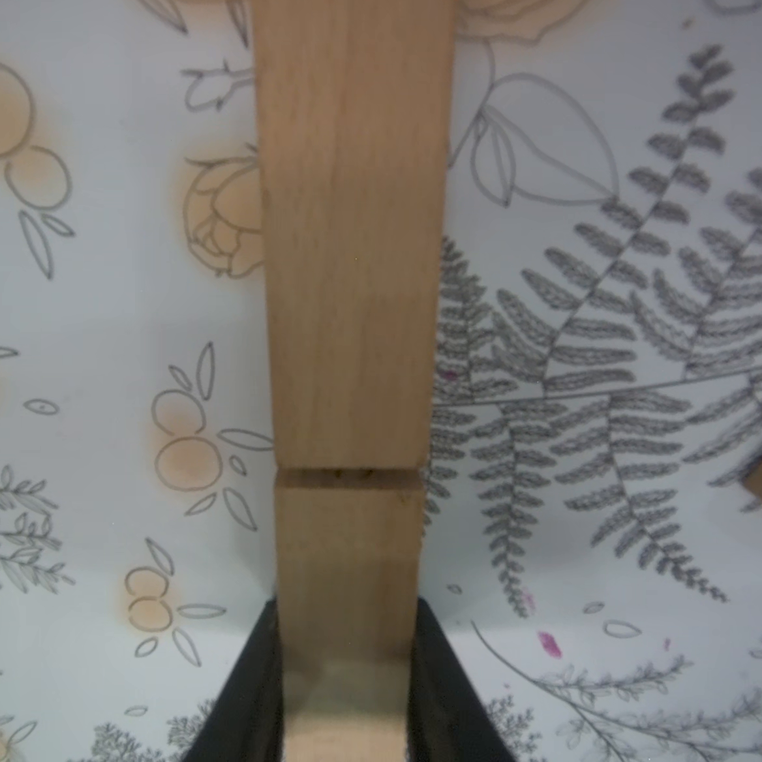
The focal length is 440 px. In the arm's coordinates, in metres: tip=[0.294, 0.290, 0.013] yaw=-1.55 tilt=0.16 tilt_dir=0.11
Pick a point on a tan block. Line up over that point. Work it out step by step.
Tan block: at (348, 541)
Going straight down, the gripper lands at: (342, 623)
Offset right in the image: about 0.001 m
Offset up in the image: about 0.029 m
Image right, in the arm's axes = (cos(yaw), sin(yaw)) = (cos(-1.55), sin(-1.55)) = (0.021, -1.000)
Image up, in the arm's axes = (-sin(yaw), cos(yaw)) = (1.000, 0.021)
Move = offset right * image right + offset up * image up = 0.001 * (0.021, -1.000) + 0.029 * (1.000, 0.021) = (0.029, 0.000) m
New position = tip + move = (0.294, 0.290) + (0.029, 0.000) = (0.323, 0.290) m
Length of the move = sqrt(0.029^2 + 0.000^2) = 0.029 m
Lined up before the move (within 0.02 m)? 0.029 >= 0.02, so no
